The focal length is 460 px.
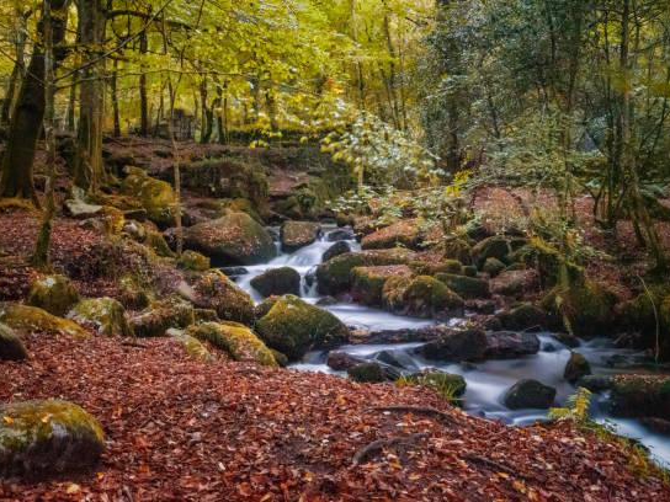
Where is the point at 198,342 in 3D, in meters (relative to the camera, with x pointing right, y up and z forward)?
(-2.27, -1.53, 7.82)

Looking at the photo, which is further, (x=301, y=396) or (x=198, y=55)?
(x=198, y=55)

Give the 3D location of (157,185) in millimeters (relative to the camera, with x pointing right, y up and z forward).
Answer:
(-6286, 2330, 16622)

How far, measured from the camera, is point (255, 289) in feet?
45.1

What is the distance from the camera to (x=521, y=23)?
10.8m

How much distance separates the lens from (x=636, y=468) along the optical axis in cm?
475

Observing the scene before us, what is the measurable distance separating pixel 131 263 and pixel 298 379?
18.3 ft

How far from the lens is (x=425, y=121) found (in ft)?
46.9

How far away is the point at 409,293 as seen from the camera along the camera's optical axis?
12374mm

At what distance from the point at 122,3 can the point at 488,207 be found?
11.9 metres

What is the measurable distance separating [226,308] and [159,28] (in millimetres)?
7596

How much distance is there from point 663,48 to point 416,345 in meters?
9.45

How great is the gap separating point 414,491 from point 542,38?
10.9 meters

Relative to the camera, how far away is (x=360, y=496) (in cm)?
331

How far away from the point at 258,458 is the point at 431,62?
12.7 metres

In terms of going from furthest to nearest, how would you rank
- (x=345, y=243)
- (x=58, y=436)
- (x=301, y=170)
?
1. (x=301, y=170)
2. (x=345, y=243)
3. (x=58, y=436)

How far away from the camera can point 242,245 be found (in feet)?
51.4

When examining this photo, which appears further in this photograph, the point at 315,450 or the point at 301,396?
the point at 301,396

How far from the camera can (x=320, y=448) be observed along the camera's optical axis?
4.02m

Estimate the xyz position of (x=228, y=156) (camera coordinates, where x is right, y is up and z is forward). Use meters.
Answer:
(-5.08, 4.50, 22.33)

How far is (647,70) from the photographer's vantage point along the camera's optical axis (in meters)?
11.5

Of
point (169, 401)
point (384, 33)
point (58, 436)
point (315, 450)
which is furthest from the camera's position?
point (384, 33)

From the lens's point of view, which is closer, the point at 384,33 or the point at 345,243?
the point at 345,243
